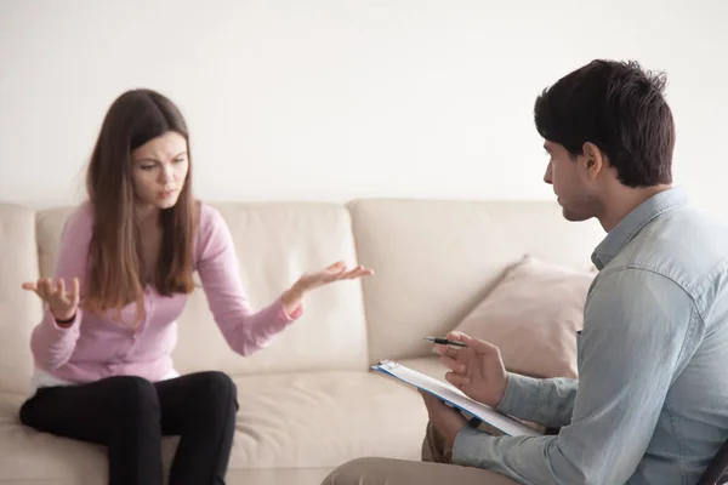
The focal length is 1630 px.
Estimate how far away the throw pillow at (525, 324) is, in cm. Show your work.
Endpoints: (456, 327), (576, 360)
Real size ≈ 29.1 cm
Size in pixels = √((576 − 456)² + (360 − 327)²) = 124 px
Depth = focal length × real size / size in pixels = 1630 × 29.1 / 124 = 382.5 cm
